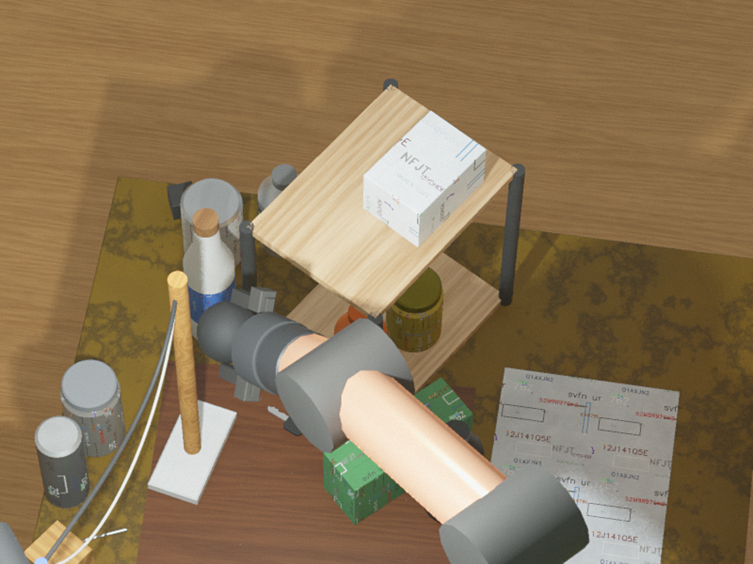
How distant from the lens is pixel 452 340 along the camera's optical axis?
3.43m

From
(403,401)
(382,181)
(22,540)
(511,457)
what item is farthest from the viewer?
(22,540)

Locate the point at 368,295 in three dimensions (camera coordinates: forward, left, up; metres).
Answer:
(3.141, 0.009, -0.015)

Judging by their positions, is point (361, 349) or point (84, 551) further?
point (84, 551)

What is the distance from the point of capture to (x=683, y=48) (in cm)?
452.3

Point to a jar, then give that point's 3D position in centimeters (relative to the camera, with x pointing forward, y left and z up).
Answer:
(417, 314), at (334.6, -4.8, -3.8)

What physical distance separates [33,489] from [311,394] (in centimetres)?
139.9

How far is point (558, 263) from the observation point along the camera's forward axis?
11.495ft

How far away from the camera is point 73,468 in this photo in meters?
3.24

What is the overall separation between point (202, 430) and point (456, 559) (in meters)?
0.76

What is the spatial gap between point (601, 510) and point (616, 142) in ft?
3.96

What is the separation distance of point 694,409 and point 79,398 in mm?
730

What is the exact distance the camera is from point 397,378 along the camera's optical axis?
281.2 centimetres

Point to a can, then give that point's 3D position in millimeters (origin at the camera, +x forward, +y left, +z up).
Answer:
[62, 462], at (3218, 354, -203)

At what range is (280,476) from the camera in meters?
3.34

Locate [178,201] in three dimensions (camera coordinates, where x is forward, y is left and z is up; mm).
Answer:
(3507, 243, 99)

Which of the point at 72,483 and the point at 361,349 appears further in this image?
the point at 72,483

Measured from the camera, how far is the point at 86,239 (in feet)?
14.18

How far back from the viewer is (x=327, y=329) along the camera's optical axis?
3437mm
